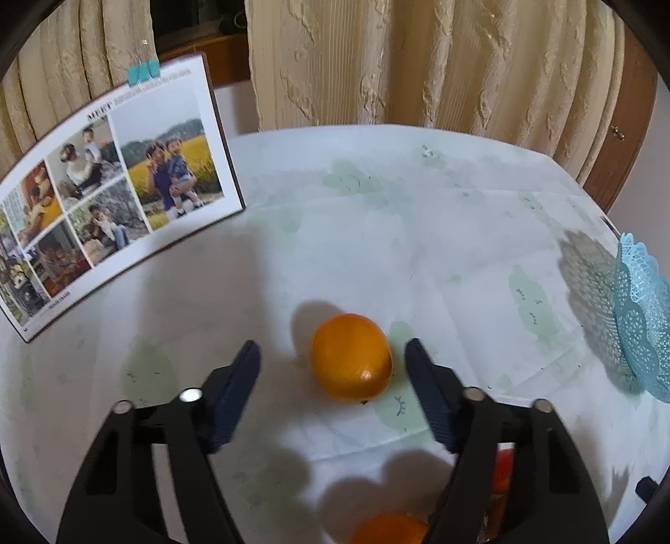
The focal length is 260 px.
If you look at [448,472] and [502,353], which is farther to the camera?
[502,353]

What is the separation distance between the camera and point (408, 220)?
0.664 ft

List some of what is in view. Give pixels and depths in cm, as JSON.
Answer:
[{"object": "lone orange", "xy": [351, 357], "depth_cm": 10.6}, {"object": "tabletop", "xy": [419, 234], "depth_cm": 19.3}]

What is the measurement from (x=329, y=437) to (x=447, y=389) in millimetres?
68

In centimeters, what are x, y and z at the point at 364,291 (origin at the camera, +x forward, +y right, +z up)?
(16.2, 2.0, -1.0)

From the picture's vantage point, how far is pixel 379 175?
241 mm

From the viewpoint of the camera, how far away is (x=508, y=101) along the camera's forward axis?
0.471 metres

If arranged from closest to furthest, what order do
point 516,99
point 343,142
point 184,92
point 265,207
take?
point 184,92 → point 265,207 → point 343,142 → point 516,99

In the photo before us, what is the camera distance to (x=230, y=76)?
38.1 cm

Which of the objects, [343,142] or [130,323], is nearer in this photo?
[130,323]

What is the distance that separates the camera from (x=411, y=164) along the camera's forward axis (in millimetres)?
258

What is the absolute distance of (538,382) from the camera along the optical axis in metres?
0.120

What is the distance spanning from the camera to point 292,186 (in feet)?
0.747

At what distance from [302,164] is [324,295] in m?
0.157

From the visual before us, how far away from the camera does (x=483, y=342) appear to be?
0.457 ft

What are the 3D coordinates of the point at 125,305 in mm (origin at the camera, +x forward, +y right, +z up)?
(149, -158, -22)

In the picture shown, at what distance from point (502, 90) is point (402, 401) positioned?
802 millimetres

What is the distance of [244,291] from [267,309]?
2.2 centimetres
